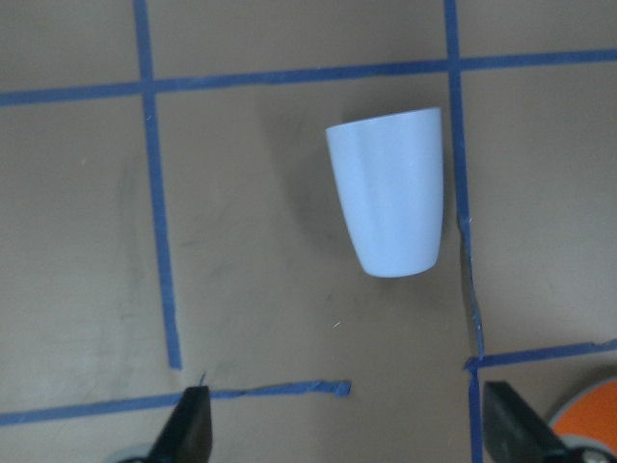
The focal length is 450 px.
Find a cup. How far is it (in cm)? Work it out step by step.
Location: (387, 158)
Opposite edges: (382, 117), (410, 274)
Apparent span = sqrt((410 - 382)^2 + (274 - 117)^2) = 159 px
Real span ≈ 10.6 cm
Distance from the camera = focal length * real span / apparent span = 450 * 10.6 / 159 = 30.0 cm
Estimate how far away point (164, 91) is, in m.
0.335
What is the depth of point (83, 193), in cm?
33.6
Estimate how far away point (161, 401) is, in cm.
35.1
